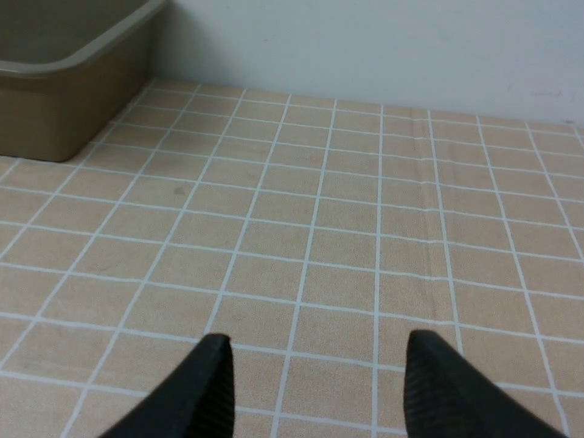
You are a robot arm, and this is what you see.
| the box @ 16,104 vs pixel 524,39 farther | Pixel 524,39. |
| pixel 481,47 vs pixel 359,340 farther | Pixel 481,47. |
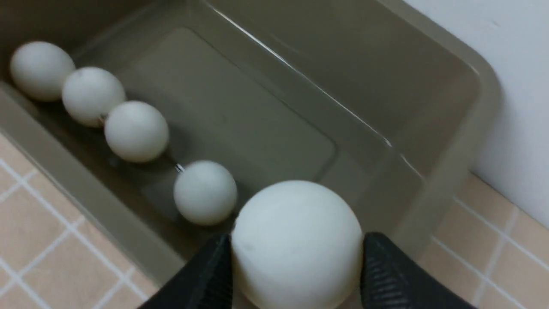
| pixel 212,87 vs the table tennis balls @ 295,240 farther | Pixel 212,87. |
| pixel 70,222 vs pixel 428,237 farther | Pixel 70,222. |
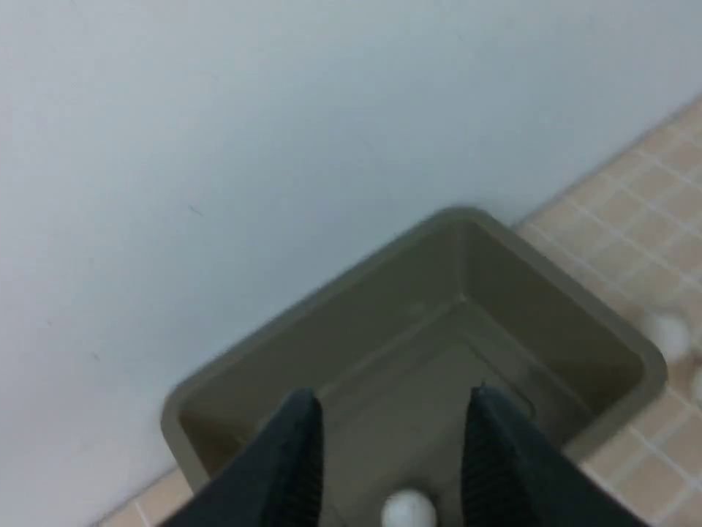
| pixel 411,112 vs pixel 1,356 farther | Pixel 411,112. |
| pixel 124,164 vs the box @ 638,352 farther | The box @ 638,352. |
